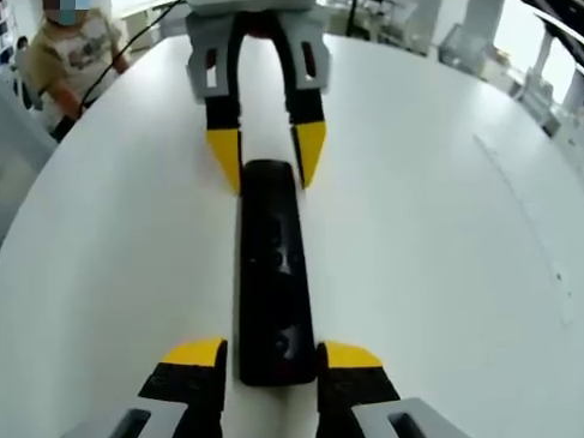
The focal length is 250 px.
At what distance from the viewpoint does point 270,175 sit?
178 mm

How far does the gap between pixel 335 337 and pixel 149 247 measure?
5.27 inches

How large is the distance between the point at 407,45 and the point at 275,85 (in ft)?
7.200

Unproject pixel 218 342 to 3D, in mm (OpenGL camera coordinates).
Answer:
(-30, -53, -95)

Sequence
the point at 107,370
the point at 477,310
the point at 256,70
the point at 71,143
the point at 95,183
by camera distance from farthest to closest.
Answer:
the point at 256,70 > the point at 71,143 > the point at 95,183 > the point at 477,310 > the point at 107,370

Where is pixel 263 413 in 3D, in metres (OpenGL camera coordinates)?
(-0.013, -0.104, -0.106)

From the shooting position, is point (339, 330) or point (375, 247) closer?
point (339, 330)

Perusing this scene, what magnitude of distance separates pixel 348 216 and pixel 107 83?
1198mm

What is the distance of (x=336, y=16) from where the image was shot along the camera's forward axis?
1472mm

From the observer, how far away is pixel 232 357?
0.121 metres

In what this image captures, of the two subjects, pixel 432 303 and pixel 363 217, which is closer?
pixel 432 303

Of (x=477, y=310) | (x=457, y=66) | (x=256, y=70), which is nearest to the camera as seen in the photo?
(x=477, y=310)

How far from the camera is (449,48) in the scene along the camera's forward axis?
1.437 m

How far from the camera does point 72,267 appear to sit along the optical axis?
13.3cm

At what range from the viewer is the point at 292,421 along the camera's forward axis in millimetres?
104

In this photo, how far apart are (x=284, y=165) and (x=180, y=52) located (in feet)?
1.366

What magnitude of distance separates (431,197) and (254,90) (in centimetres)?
23.8

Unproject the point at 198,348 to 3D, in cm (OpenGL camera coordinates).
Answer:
(-3.7, -5.3, -8.8)

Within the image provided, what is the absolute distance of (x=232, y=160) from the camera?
16.7 centimetres

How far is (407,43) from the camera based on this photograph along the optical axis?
1666 millimetres

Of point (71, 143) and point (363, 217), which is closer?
point (363, 217)

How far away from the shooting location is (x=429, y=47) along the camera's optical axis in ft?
5.548

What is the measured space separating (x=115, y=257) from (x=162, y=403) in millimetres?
130
